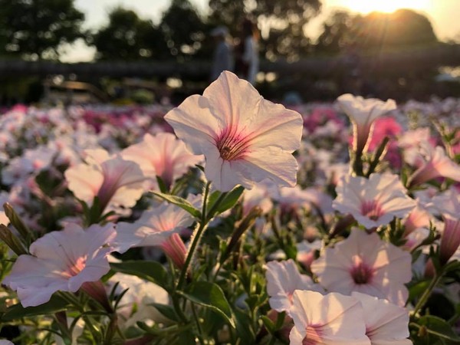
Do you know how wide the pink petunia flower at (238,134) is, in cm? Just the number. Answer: 5.9
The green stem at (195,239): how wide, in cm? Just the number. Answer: 0.3
